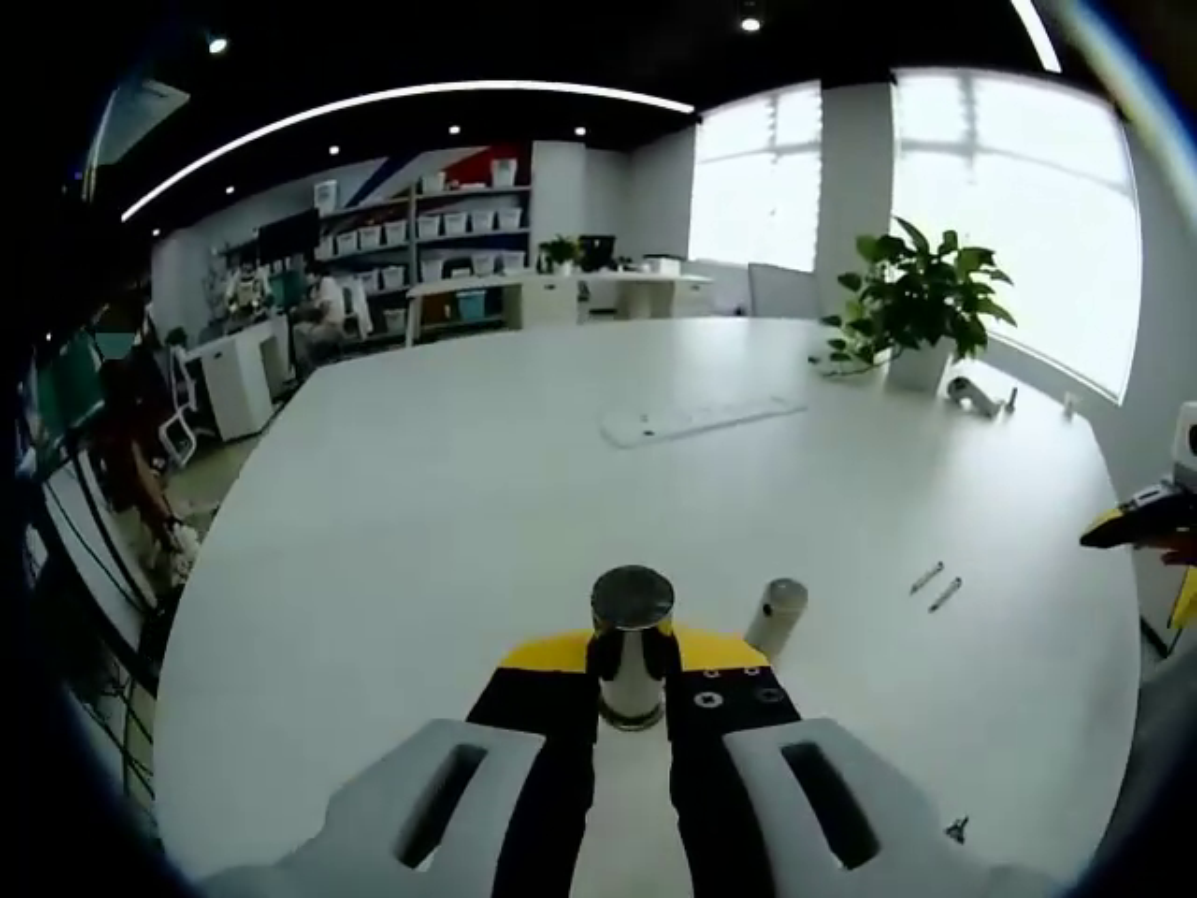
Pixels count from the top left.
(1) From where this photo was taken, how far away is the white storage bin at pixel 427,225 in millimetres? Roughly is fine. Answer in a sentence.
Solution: In camera coordinates, the white storage bin at pixel 427,225 has a depth of 3711 millimeters.
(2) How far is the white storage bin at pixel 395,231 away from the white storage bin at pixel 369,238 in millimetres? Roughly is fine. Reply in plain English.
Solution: Straight-line distance, the white storage bin at pixel 395,231 to the white storage bin at pixel 369,238: 353 millimeters.
